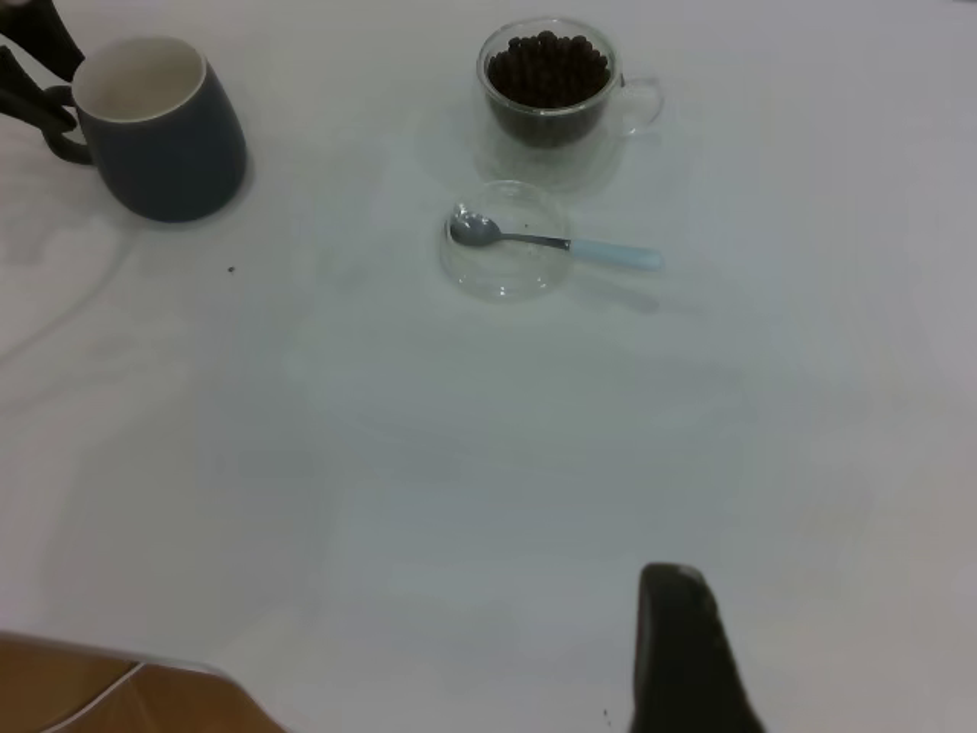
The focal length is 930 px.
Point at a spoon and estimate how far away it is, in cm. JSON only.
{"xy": [473, 229], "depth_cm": 59.0}
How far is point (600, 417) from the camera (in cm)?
52.2
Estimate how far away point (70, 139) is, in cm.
62.0
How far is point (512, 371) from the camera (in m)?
0.538
